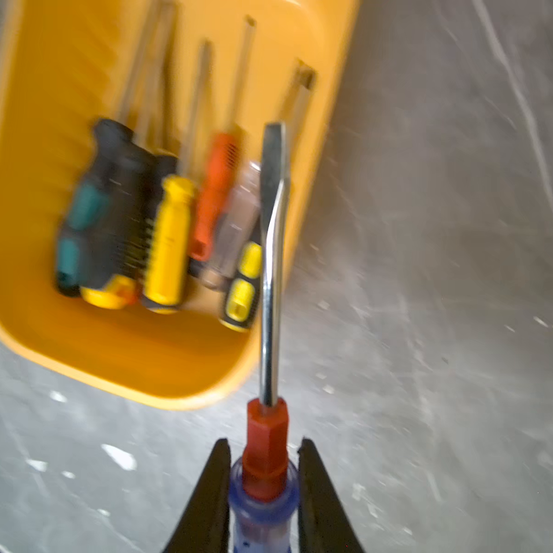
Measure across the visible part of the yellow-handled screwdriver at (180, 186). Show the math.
Physical span ~ 16.8 cm
Edge pixels: (160, 312), (204, 41)
Apparent span = sqrt((204 - 160)**2 + (312 - 41)**2) = 275 px
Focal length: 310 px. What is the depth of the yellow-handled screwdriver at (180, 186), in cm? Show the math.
Depth = focal length * physical span / apparent span = 310 * 16.8 / 275 = 18.9 cm
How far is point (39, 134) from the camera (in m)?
0.185
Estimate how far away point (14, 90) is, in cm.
16.8
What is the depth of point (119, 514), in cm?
23.0
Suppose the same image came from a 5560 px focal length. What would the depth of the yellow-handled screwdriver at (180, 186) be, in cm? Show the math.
Depth = focal length * physical span / apparent span = 5560 * 16.8 / 275 = 339.7 cm
